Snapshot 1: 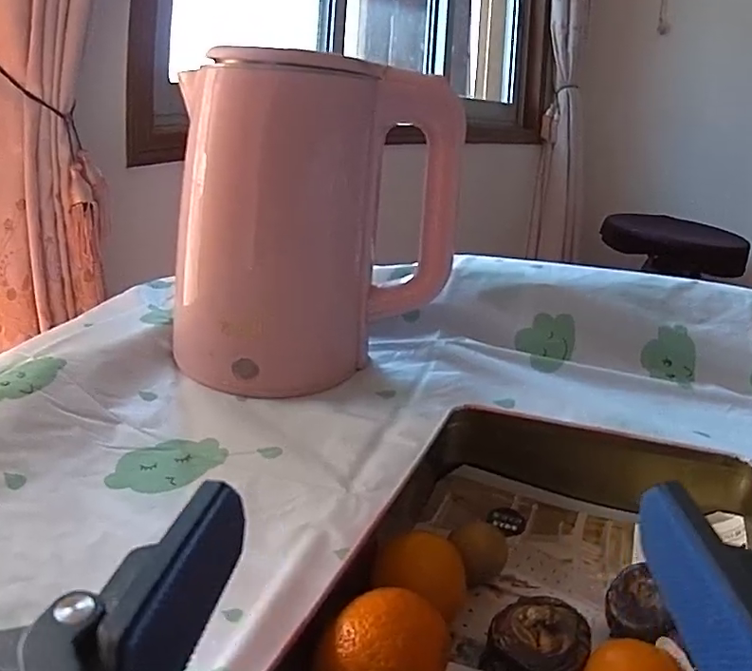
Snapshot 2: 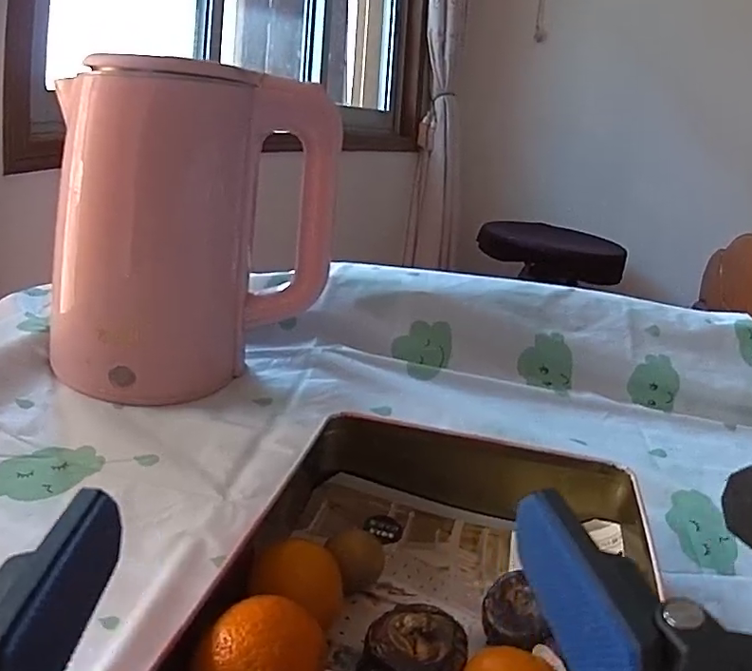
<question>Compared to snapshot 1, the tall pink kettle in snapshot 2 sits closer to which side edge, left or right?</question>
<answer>Left.</answer>
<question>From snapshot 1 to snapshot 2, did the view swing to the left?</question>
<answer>No.</answer>
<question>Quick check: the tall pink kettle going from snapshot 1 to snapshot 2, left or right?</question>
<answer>Left.</answer>
